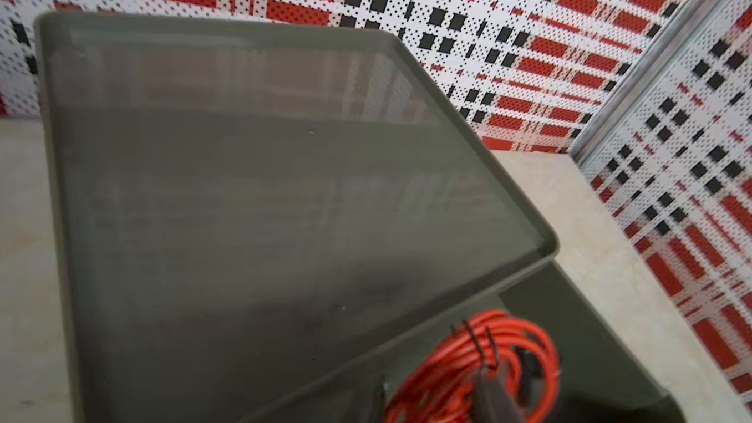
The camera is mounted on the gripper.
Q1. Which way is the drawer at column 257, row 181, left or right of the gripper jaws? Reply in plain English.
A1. Left, judging by the image.

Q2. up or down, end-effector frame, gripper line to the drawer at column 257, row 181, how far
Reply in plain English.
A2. Offset is 0.6 in up.

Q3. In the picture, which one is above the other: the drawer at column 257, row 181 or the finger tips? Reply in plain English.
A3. In the picture, the drawer at column 257, row 181 is above the finger tips.

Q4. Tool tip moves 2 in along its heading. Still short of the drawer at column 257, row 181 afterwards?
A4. Yes

